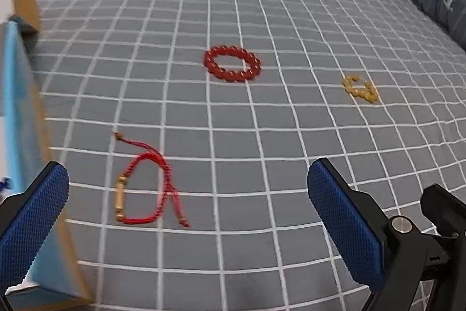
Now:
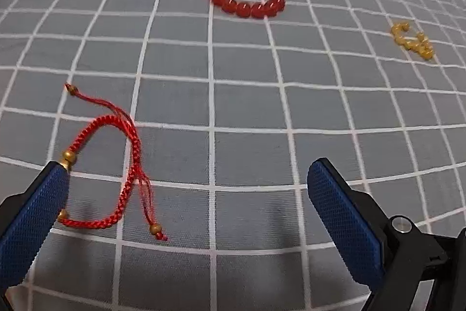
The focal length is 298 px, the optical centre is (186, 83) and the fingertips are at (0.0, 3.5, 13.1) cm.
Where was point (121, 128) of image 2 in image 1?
[155, 161]
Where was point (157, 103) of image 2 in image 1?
[177, 144]
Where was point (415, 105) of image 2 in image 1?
[357, 137]
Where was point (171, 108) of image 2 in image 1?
[187, 147]
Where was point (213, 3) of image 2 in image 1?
[209, 71]
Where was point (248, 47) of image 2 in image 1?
[235, 104]
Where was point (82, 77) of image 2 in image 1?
[123, 127]
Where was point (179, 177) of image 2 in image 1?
[196, 189]
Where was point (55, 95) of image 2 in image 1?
[105, 139]
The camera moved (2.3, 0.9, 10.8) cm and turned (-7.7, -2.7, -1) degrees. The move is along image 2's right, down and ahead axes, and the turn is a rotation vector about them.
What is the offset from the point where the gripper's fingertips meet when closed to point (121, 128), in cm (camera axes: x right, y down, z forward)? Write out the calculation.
In image 1: (155, 161)
Lens distortion: small
Corrected for the turn = (155, 161) rotated by (7.7, 2.7, 1) degrees = (169, 119)
Disparity in x = 169 − 121 = 48 px
Pixels from centre = 169 − 186 = -17 px
Depth = (focal length × move right − pixels from centre × move ahead) / disparity = (298 × 2.3 − (-17) × 10.8) / 48 = (685.4 − (-183.6)) / 48 = 869 / 48 = 18.1 cm
Right of the camera ≈ -4.1 cm
Down from the camera ≈ 2.8 cm
Offset = (right, down, depth) − fingertips = (-4.1, 2.8, 18.1) − (0.0, 3.5, 13.1) = (-4.1, -0.7, 5.0) cm
Between the fingers? no
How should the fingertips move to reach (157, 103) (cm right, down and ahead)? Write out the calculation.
In image 1: (177, 144)
Lens distortion: small
Corrected for the turn = (177, 144) rotated by (7.7, 2.7, 1) degrees = (190, 103)
Disparity in x = 190 − 157 = 33 px
Pixels from centre = 190 − 186 = 4 px
Depth = (focal length × move right − pixels from centre × move ahead) / disparity = (298 × 2.3 − 4 × 10.8) / 33 = (685.4 − 43.2) / 33 = 642.2 / 33 = 19.5 cm
Right of the camera = (x − centre x) × depth / focal length = (157 − 186) × 19.5 / 298 = -1.9 cm
Down from the camera = (y − centre y) × depth / focal length = (103 − 83) × 19.5 / 298 = 1.3 cm
Offset = (right, down, depth) − fingertips = (-1.9, 1.3, 19.5) − (0.0, 3.5, 13.1) = (-1.9, -2.2, 6.4) cm
Between the fingers? no
